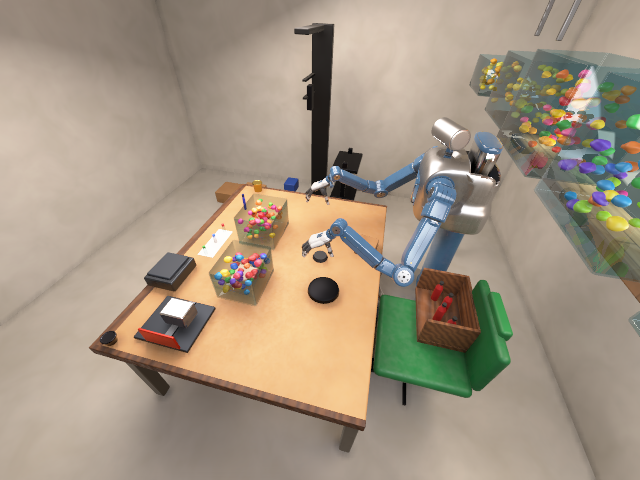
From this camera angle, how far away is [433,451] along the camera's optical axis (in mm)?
1682

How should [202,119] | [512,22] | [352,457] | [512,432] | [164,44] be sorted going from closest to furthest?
[352,457]
[512,432]
[512,22]
[164,44]
[202,119]

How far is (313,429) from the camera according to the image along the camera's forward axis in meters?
1.75

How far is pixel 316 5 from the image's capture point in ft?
9.10

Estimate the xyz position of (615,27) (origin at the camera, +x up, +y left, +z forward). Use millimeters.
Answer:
(1632, -2269, 2069)

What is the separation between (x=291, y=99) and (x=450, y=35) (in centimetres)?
183.5

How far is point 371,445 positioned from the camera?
169.6 centimetres

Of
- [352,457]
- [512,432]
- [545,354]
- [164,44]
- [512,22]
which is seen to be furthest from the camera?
[164,44]

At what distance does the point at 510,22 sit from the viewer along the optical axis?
2518mm

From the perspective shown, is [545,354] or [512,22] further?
[512,22]

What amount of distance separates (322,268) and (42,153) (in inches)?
103.02

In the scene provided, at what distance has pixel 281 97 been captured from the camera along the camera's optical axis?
3.44 metres

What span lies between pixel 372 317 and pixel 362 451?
87.0cm

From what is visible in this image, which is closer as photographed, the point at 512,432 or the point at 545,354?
the point at 512,432

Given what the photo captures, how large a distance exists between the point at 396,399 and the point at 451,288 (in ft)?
2.87

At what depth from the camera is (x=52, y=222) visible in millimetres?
2476

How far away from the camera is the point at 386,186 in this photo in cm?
205.6

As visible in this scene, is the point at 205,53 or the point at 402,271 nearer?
the point at 402,271

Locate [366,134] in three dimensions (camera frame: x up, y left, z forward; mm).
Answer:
(1362, -600, 3477)

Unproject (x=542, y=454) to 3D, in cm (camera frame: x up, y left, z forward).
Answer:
(-134.2, -139.2, 168.5)

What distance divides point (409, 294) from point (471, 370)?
754 mm

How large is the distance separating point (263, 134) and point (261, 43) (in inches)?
41.53

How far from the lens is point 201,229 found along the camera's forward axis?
2.12m
